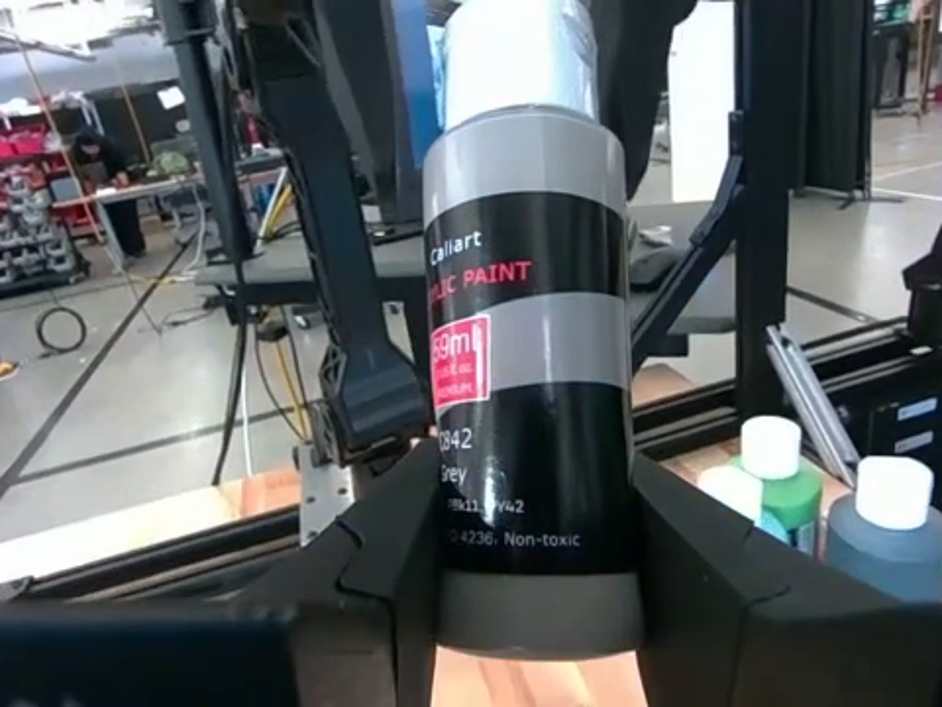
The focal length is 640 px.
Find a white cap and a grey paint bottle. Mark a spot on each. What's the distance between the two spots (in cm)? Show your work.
White cap: pixel (895, 480), depth ≈ 28.1 cm
Grey paint bottle: pixel (889, 537), depth ≈ 27.8 cm
Gap across the image ≈ 2.5 cm
Depth gap = 28.1 - 27.8 = 0.3 cm
Straight-line distance = sqrt(gap across the image^2 + depth gap^2) = sqrt(2.5^2 + 0.3^2) = 2.5 cm
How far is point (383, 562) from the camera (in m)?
0.07
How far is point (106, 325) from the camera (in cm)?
435.7
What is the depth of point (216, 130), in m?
0.94
